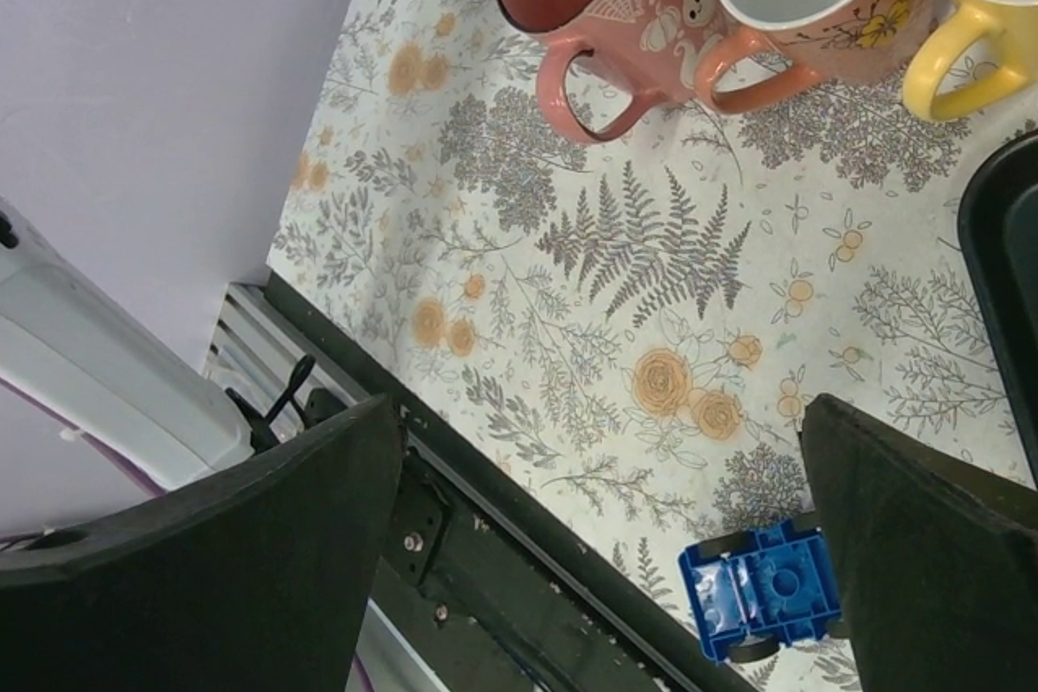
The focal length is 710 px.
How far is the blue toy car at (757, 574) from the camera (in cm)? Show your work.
Actual span: about 5.5 cm
Edges: (746, 531), (777, 649)
Apparent span = sqrt((777 - 746)^2 + (649 - 531)^2) = 122 px
Depth = focal length * actual span / apparent span = 710 * 5.5 / 122 = 32.0 cm
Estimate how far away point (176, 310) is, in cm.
71.7
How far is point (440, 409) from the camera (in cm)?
53.0
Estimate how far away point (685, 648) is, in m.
0.397
